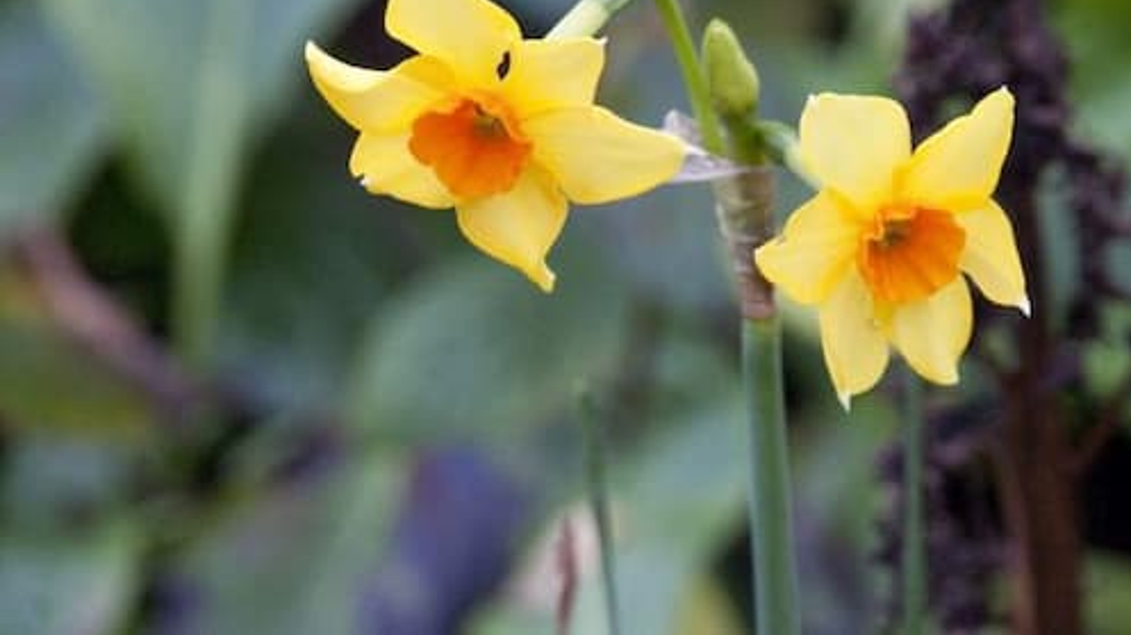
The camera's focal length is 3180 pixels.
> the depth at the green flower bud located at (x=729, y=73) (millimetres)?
385 millimetres
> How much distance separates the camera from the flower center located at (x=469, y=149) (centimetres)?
38.3 centimetres
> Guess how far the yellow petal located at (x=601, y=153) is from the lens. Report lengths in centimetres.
37.5 centimetres
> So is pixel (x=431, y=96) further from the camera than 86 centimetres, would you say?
nope
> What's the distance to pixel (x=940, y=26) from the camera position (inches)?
18.1 inches
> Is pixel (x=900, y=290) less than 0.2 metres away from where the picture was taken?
nope
